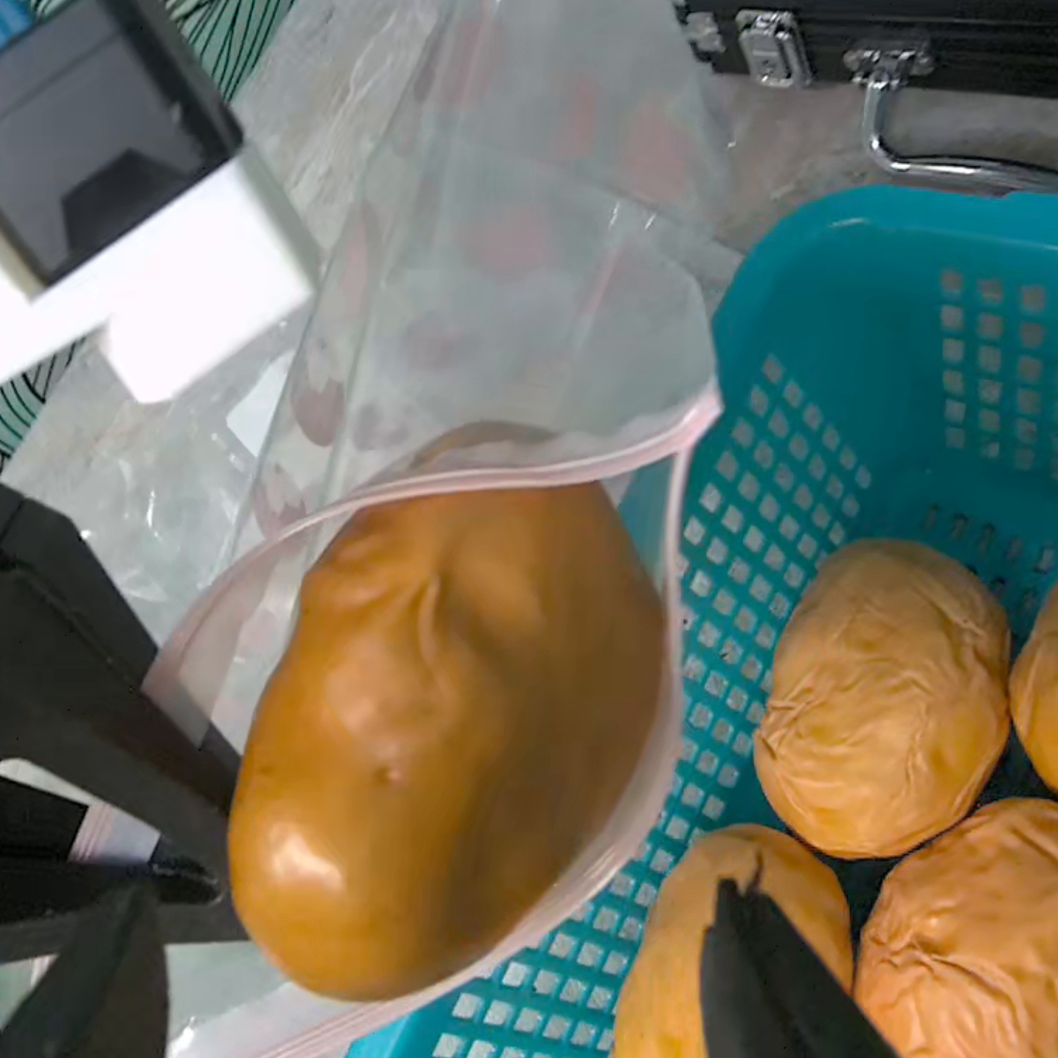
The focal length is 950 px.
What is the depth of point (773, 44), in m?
0.420
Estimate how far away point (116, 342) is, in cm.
12.6
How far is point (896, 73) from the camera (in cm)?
39.6
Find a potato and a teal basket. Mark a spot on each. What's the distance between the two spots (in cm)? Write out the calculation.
Potato: pixel (456, 712), depth ≈ 13.2 cm
Teal basket: pixel (991, 366), depth ≈ 29.4 cm
Offset across the image ≈ 17.6 cm
Depth offset = 29.4 - 13.2 = 16.2 cm
Distance = √(offset across the image² + depth offset²) = √(17.6² + 16.2²) = 23.9 cm
